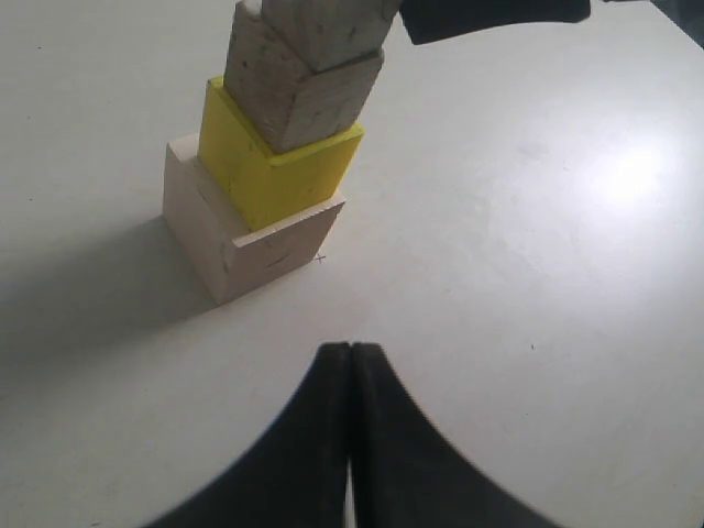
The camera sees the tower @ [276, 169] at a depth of 260 mm.
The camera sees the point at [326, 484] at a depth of 67 mm.
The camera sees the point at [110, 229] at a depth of 367 mm.
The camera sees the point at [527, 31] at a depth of 663 mm.
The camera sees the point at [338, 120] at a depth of 266 mm.
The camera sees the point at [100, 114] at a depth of 413 mm.
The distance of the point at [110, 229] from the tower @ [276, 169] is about 168 mm.
